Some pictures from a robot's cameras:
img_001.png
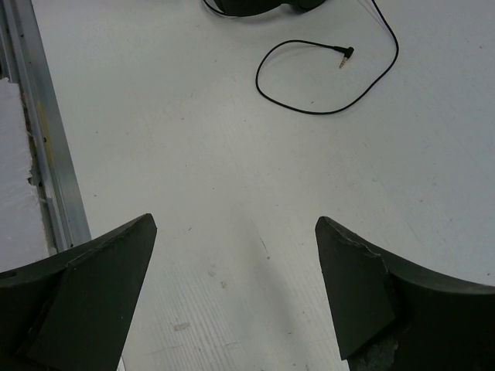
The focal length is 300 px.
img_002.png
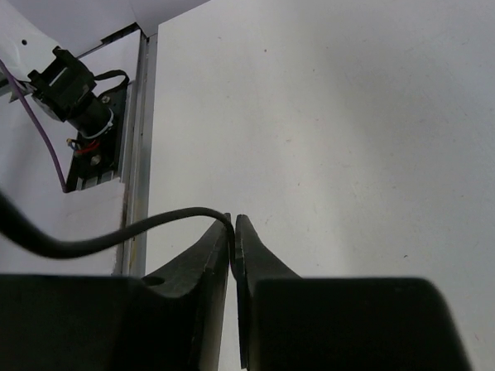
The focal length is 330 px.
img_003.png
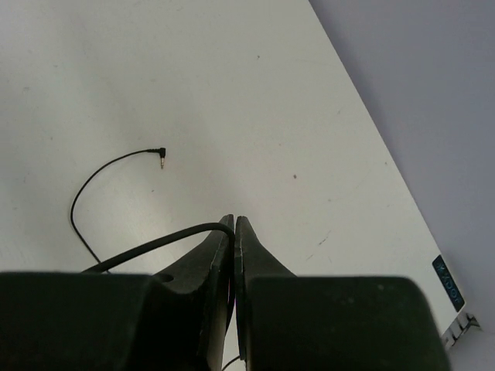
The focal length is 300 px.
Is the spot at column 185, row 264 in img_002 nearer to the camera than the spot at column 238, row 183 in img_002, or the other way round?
the spot at column 185, row 264 in img_002
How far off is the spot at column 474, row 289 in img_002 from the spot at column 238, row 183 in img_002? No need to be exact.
10 in
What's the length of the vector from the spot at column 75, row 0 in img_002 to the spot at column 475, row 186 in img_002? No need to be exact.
32 in
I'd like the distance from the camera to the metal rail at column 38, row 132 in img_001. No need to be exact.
14 in
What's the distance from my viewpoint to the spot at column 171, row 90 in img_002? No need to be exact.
22 in
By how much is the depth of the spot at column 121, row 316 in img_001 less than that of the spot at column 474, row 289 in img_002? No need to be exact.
6 in
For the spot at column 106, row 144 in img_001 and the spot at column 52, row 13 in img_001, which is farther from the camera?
the spot at column 52, row 13 in img_001
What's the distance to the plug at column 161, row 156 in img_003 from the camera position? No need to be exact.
16 in
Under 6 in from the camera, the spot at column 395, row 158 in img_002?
no
